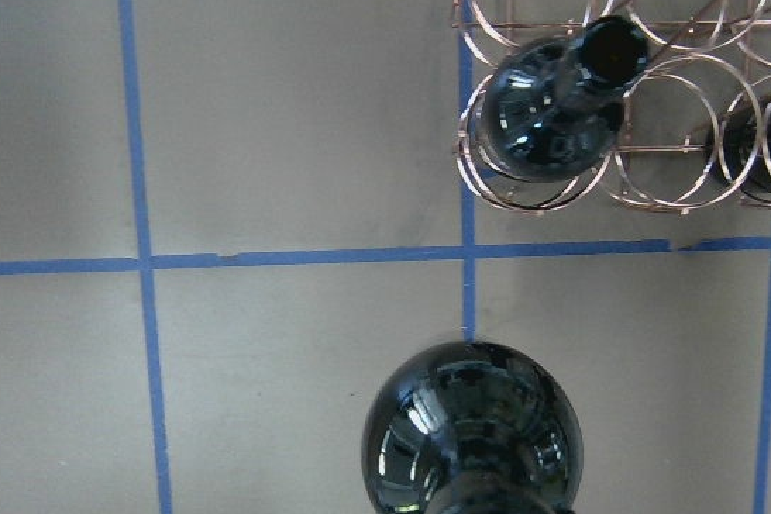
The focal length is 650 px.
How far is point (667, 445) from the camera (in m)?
0.522
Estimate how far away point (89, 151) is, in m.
0.478
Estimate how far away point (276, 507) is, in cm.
52.5
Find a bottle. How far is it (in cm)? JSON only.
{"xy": [553, 110], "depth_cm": 30.3}
